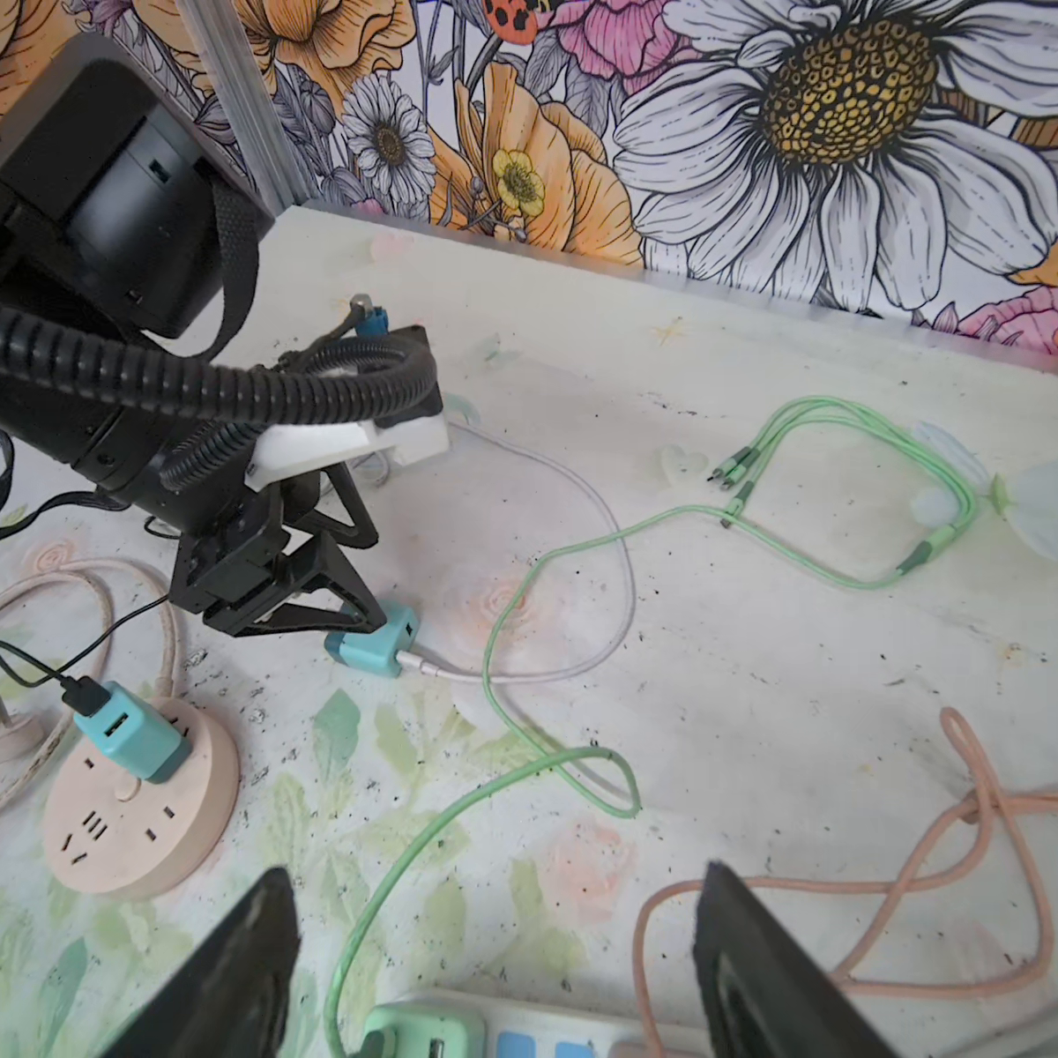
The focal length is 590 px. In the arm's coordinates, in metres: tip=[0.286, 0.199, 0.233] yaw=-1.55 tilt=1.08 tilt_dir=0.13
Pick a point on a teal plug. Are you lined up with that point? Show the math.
Teal plug: pixel (120, 721)
Going straight down, the gripper lands at: (579, 961)
Gap right in the image ≈ -0.223 m
Gap up in the image ≈ 0.098 m
Image right, in the arm's axes = (cos(yaw), sin(yaw)) = (cos(-1.55), sin(-1.55)) = (0.021, -1.000)
Image up, in the arm's axes = (-sin(yaw), cos(yaw)) = (1.000, 0.021)
Move = gap right · image right + gap up · image up = -0.223 · (0.021, -1.000) + 0.098 · (1.000, 0.021) = (0.093, 0.225) m
New position = tip + move = (0.286, 0.199) + (0.093, 0.225) = (0.379, 0.424) m
Length of the move = √(0.093² + 0.225²) = 0.243 m
Lined up (within 0.02 m)? 0.243 ≥ 0.02, so no
